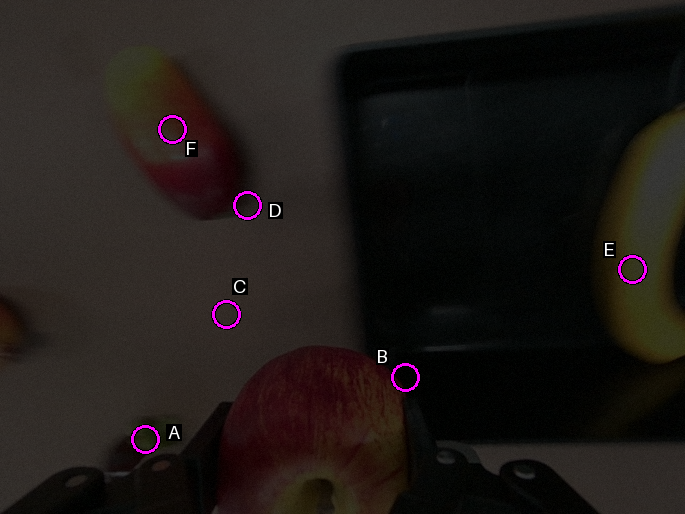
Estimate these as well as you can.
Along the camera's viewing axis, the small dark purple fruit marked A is 0.390 m out.
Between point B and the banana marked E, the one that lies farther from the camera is point B.
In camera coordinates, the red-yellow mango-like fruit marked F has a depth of 0.269 m.
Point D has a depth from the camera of 0.333 m.
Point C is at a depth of 0.368 m.
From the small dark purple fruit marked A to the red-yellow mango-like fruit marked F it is 0.293 m.
